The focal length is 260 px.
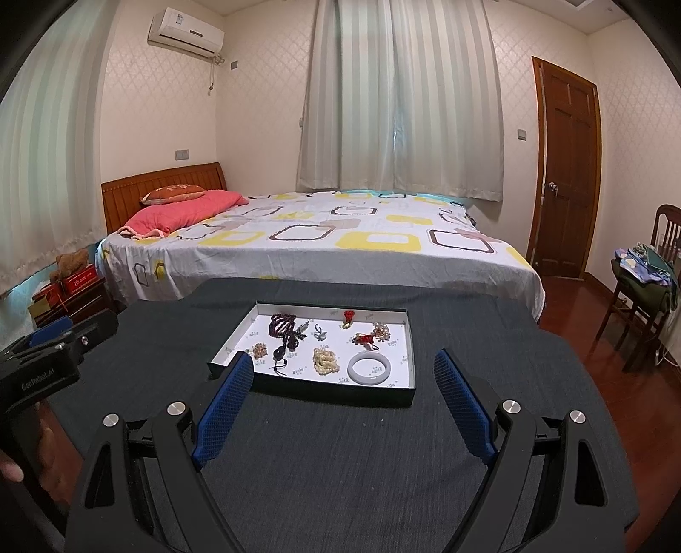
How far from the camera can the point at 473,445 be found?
68mm

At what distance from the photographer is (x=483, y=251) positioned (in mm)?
721

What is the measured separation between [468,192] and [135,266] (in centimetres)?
217.0

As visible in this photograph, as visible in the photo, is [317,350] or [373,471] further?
[317,350]

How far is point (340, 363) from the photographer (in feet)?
1.38

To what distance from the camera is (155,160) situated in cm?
141.5

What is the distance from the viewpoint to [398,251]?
2.277 feet

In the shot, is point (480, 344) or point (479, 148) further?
point (479, 148)

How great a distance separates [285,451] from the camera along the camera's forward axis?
271mm

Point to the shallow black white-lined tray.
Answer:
(407, 336)

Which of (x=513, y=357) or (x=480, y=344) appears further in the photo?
(x=480, y=344)

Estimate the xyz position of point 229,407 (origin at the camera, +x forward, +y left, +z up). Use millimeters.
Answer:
(86, 44, -47)

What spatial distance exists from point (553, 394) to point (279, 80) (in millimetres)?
2546

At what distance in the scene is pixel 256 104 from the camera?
1803 millimetres

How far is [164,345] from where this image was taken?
0.44 m

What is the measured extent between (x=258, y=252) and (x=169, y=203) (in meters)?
0.99

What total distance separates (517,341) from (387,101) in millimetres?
1847

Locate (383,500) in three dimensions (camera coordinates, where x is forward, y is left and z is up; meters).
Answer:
(0.210, -0.043, -0.232)
